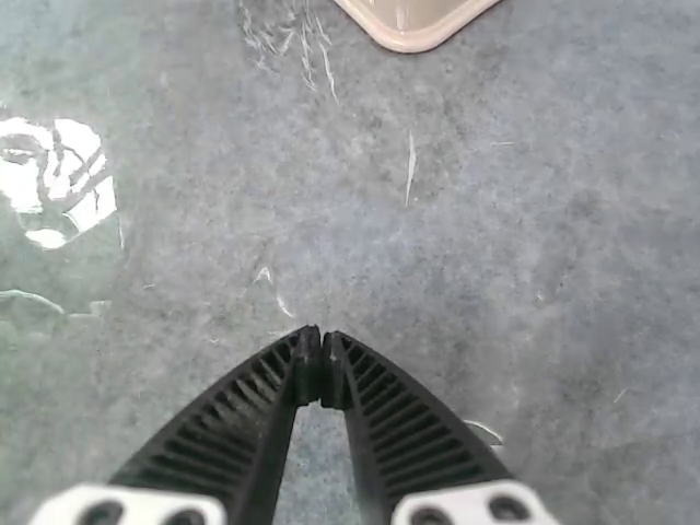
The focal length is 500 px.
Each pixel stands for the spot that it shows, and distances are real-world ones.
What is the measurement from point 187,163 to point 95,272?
0.05 metres

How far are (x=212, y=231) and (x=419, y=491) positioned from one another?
0.12 metres

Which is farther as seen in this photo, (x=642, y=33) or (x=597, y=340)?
(x=642, y=33)

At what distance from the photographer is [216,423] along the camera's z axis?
9.2 centimetres

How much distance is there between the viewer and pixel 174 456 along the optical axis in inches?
3.30

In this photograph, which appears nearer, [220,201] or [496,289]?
[496,289]

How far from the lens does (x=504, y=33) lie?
7.40 inches

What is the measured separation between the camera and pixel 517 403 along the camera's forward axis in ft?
0.48

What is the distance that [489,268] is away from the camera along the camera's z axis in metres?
0.16

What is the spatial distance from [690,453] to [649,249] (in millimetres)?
59

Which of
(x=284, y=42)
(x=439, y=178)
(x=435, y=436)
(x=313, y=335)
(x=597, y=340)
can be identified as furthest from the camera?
(x=284, y=42)

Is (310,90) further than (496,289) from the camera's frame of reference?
Yes

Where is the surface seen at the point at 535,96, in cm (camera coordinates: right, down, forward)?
(6.8, -5.7, 17.7)

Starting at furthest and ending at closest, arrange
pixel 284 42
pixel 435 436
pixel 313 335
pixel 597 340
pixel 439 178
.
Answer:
pixel 284 42 > pixel 439 178 > pixel 597 340 > pixel 313 335 > pixel 435 436

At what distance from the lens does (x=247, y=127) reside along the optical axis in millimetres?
188

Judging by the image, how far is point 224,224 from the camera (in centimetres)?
17.6

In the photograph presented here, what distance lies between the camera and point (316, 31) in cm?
19.9

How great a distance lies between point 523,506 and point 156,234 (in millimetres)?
148

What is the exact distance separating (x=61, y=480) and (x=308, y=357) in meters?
0.10

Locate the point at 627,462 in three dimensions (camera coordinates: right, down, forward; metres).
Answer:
(0.078, 0.056, 0.137)

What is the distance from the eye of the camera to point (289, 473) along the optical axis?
0.15 meters

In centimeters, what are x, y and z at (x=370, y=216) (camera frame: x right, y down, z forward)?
(0.9, -1.4, 17.0)

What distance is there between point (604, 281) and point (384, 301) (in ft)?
0.22
